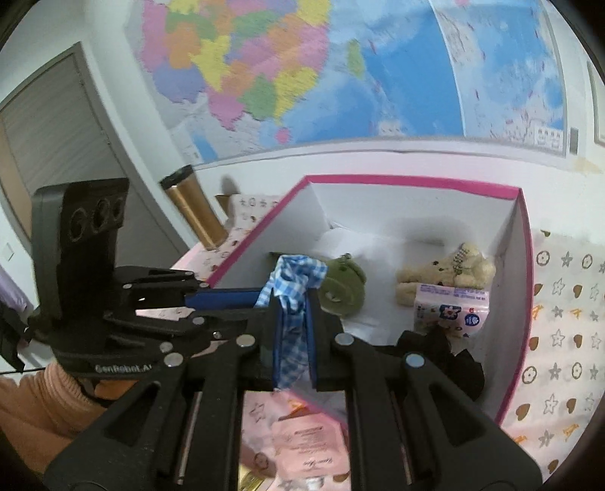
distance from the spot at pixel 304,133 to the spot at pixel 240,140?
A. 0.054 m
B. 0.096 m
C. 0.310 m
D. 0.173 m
D.
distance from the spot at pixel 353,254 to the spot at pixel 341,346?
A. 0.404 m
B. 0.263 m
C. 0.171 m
B.
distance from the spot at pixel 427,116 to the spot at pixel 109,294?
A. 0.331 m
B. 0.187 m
A.
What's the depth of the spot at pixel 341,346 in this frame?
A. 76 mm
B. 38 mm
A.
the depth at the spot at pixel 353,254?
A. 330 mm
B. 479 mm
A.
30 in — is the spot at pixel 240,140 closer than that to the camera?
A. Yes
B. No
A.
